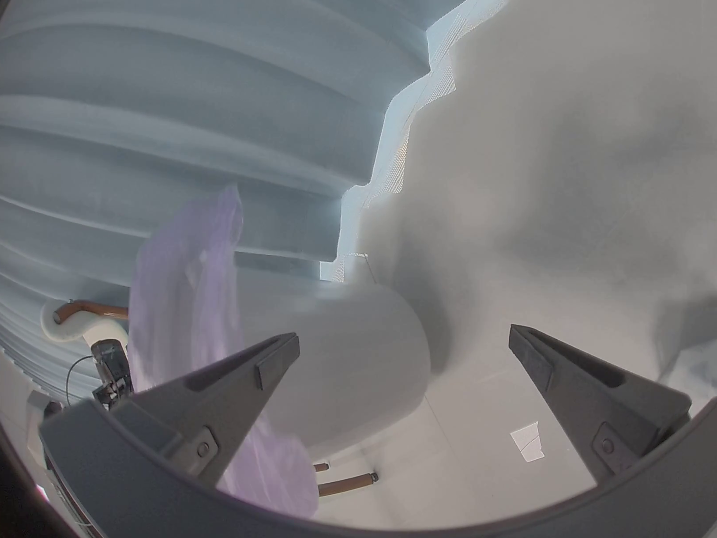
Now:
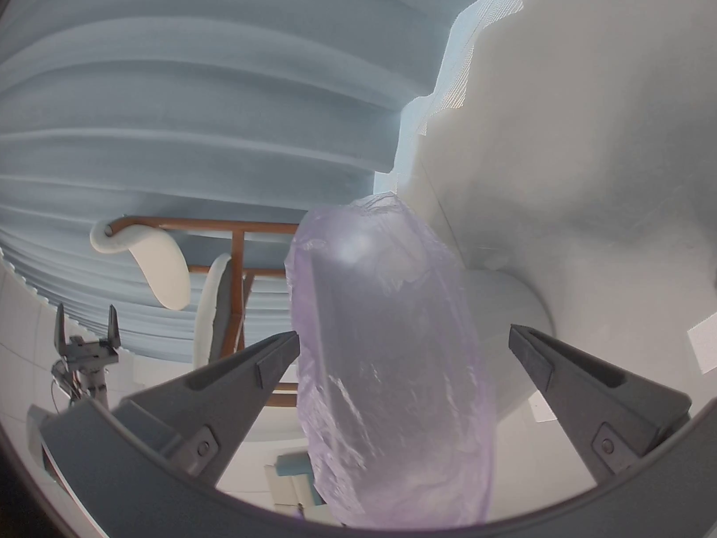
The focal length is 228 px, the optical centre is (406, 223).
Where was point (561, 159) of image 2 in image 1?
[495, 269]
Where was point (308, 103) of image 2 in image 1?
[244, 196]
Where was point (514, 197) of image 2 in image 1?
[452, 304]
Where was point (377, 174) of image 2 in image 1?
[321, 263]
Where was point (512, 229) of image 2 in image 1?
[453, 337]
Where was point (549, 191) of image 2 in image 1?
[486, 302]
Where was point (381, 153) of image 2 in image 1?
[321, 245]
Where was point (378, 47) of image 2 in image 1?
[310, 141]
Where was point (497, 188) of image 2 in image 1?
[435, 293]
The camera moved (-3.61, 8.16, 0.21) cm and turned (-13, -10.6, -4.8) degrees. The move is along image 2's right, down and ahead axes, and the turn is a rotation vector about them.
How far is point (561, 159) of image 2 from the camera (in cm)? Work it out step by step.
Match in image 1: (495, 269)
Lens distortion: too large to triangulate
Depth by eye ~ 22.8 cm
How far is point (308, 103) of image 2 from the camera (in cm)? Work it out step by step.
Match in image 1: (244, 196)
Lens distortion: too large to triangulate
Depth by eye ~ 43.8 cm
